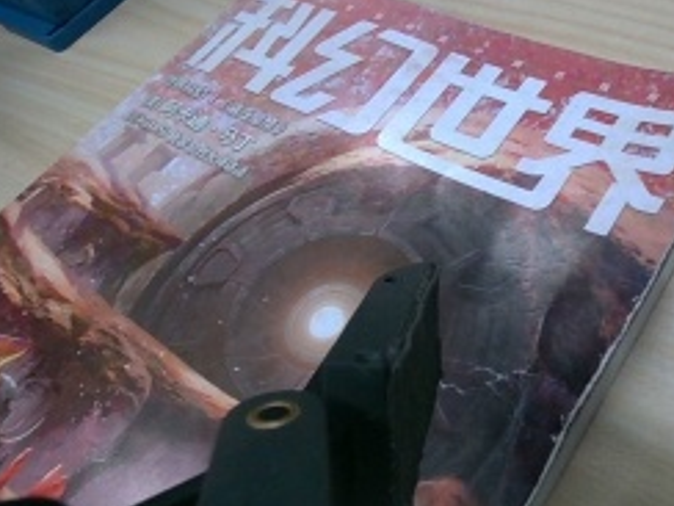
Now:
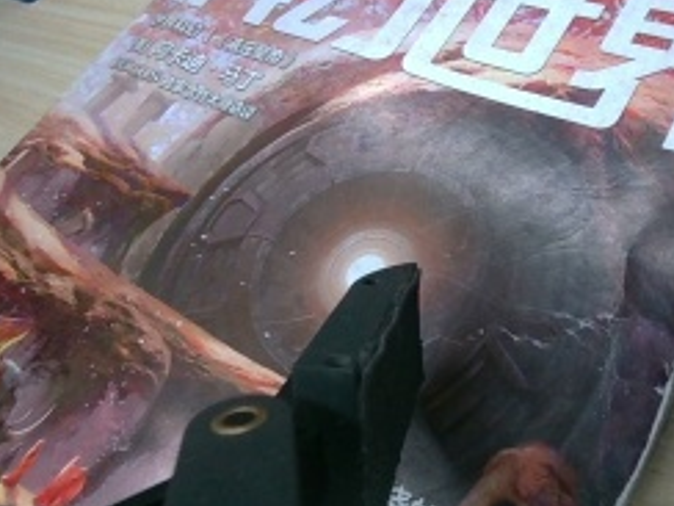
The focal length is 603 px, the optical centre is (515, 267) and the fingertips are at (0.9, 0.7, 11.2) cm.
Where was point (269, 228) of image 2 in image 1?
[248, 275]
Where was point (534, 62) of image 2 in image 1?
[488, 147]
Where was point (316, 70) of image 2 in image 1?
[303, 139]
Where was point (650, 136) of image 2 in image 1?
[575, 219]
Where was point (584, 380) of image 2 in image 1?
[495, 425]
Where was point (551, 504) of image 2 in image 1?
out of view
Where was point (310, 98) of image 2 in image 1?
[295, 164]
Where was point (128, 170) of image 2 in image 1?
[130, 212]
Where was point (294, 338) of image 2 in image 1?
[259, 373]
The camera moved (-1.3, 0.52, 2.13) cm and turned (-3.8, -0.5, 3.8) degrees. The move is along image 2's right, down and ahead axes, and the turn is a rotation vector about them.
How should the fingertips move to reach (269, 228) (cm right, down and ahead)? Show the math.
In image 1: (248, 275)
Lens distortion: small
Corrected for the turn = (248, 275) rotated by (3.8, 0.5, -3.8) degrees = (254, 253)
Disparity in y = 253 − 228 = 25 px
Pixels from centre = 253 − 267 = -14 px
Depth = (focal length × move down − pixels from centre × move ahead) / disparity = (603 × 0.52 − (-14) × 2.13) / 25 = (313.56 − (-29.82)) / 25 = 343.38 / 25 = 13.7 cm
Right of the camera = (x − centre x) × depth / focal length = (269 − 515) × 13.7 / 603 = -5.6 cm
Down from the camera = (y − centre y) × depth / focal length = (228 − 267) × 13.7 / 603 = -0.9 cm
Offset = (right, down, depth) − fingertips = (-5.6, -0.9, 13.7) − (0.9, 0.7, 11.2) = (-6.5, -1.6, 2.5) cm
If I closed now, would that point be between the fingertips? no
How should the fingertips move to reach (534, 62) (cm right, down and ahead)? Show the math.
In image 1: (488, 147)
Lens distortion: small
Corrected for the turn = (488, 147) rotated by (3.8, 0.5, -3.8) degrees = (484, 107)
Disparity in x = 484 − 534 = -50 px
Pixels from centre = 484 − 515 = -31 px
Depth = (focal length × move right − pixels from centre × move ahead) / disparity = (603 × (-1.3) − (-31) × 2.13) / (-50) = (-783.9 − (-66.03)) / (-50) = -717.87 / (-50) = 14.4 cm
Right of the camera = (x − centre x) × depth / focal length = (534 − 515) × 14.4 / 603 = 0.5 cm
Down from the camera = (y − centre y) × depth / focal length = (62 − 267) × 14.4 / 603 = -4.9 cm
Offset = (right, down, depth) − fingertips = (0.5, -4.9, 14.4) − (0.9, 0.7, 11.2) = (-0.4, -5.6, 3.2) cm
If I closed now, would that point be between the fingertips? no
